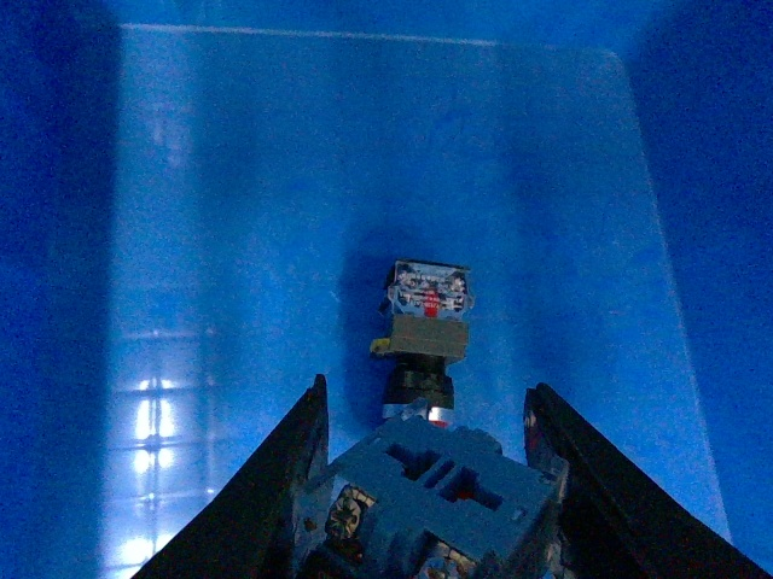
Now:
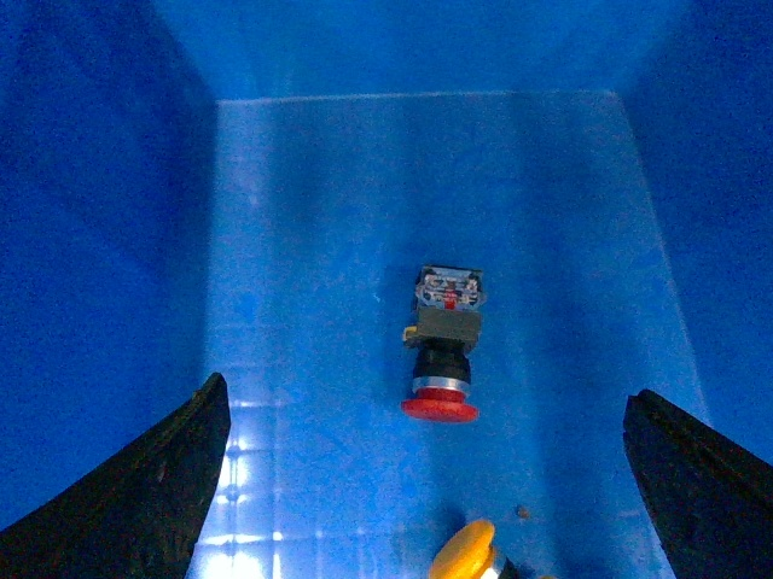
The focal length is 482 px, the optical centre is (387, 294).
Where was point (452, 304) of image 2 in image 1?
[433, 311]
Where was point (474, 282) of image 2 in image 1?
[459, 282]
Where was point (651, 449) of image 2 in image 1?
on the gripper
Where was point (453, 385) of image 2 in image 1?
[434, 414]
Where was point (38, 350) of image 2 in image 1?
out of view
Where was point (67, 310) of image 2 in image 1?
out of view
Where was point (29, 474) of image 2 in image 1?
out of view
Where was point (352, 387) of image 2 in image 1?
hidden
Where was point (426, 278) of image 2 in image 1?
[402, 276]
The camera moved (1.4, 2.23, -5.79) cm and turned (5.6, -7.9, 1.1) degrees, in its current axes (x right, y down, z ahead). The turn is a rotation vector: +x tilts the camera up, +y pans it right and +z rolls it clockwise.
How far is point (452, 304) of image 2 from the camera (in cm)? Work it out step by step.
In image 1: (433, 311)
Lens distortion: small
Without the rotation = (433, 311) rotated by (-5.6, 7.9, -1.1) degrees = (503, 358)
Parallax in y = 358 − 304 = 54 px
Pixels from centre = 358 − 294 = 64 px
Depth = (focal length × move down − pixels from centre × move ahead) ÷ parallax = (482 × 2.23 − 64 × (-5.79)) ÷ 54 = (1074.86 − (-370.56)) ÷ 54 = 1445.42 ÷ 54 = 26.8 cm
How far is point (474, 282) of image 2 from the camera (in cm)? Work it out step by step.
In image 1: (459, 282)
Lens distortion: small
Without the rotation = (459, 282) rotated by (-5.6, 7.9, -1.1) degrees = (529, 328)
Parallax in x = 529 − 474 = 55 px
Pixels from centre = 529 − 387 = 142 px
Depth = (focal length × move right − pixels from centre × move ahead) ÷ parallax = (482 × 1.4 − 142 × (-5.79)) ÷ 55 = (674.8 − (-822.18)) ÷ 55 = 1496.98 ÷ 55 = 27.2 cm
